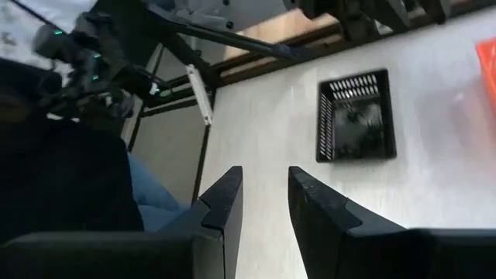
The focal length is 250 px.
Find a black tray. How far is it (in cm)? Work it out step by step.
Location: (355, 129)
Endpoints: (352, 75), (356, 158)
Span in the image = sqrt((356 - 352)^2 + (158 - 75)^2) = 83 px
True span: about 14.1 cm
Distance from the camera = focal length * true span / span in the image = 250 * 14.1 / 83 = 42.5 cm
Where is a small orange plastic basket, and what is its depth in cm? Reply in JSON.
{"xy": [483, 51], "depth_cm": 33.4}
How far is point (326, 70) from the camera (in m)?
0.526
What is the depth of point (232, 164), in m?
0.552
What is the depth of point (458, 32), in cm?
41.7
